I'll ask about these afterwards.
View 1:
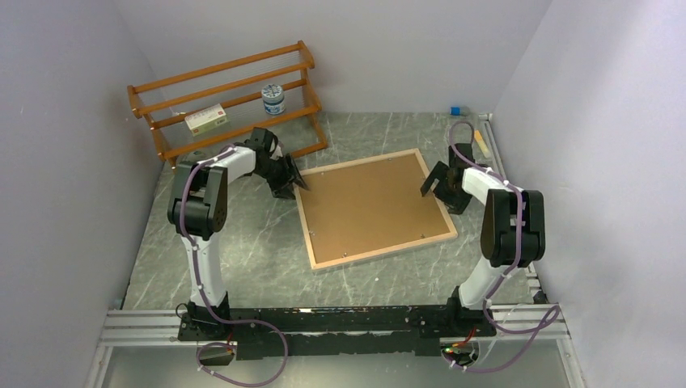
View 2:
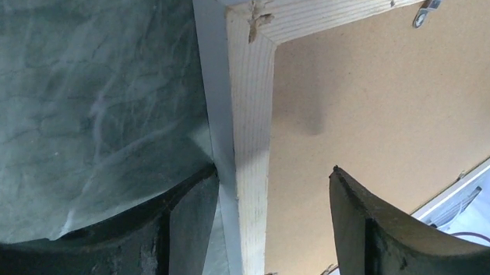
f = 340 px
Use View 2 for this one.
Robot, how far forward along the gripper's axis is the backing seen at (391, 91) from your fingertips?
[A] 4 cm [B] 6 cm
B
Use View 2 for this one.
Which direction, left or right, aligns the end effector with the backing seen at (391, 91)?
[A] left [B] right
B
